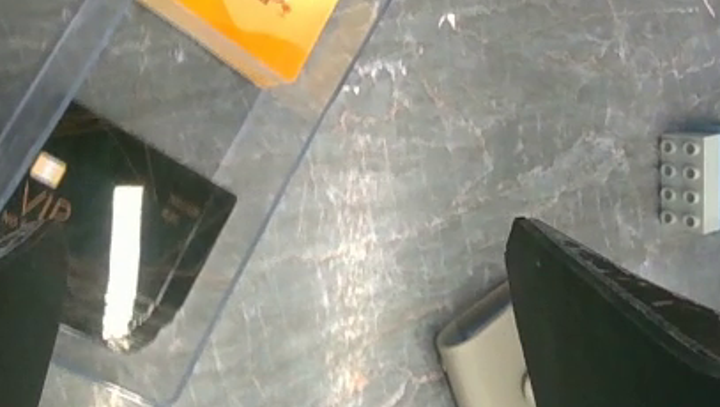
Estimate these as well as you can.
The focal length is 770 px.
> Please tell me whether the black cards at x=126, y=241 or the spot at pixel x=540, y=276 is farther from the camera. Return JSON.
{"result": "black cards at x=126, y=241"}
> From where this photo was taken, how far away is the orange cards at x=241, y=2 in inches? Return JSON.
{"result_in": 12.3}
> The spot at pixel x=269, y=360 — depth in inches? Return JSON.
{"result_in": 15.0}
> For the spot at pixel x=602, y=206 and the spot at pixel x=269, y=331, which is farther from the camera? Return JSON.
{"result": "spot at pixel x=602, y=206"}
